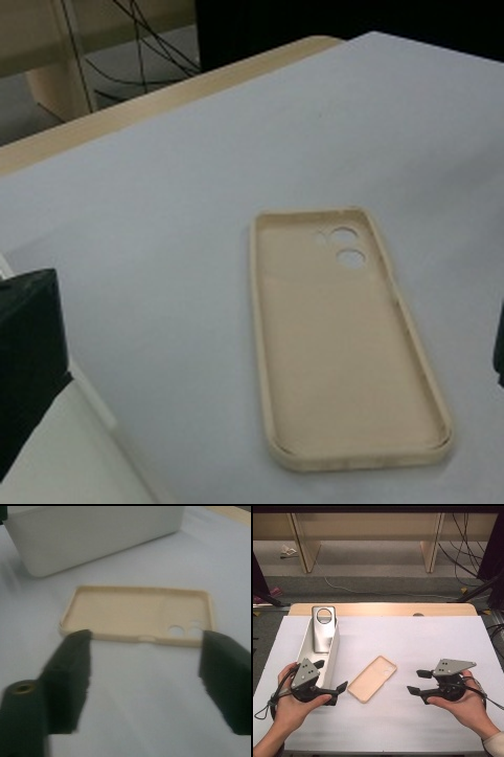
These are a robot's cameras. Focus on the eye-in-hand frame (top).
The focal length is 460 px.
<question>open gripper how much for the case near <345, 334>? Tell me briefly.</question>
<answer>84 mm wide.</answer>
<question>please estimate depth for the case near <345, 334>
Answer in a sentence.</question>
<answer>It's about 245 mm away.</answer>
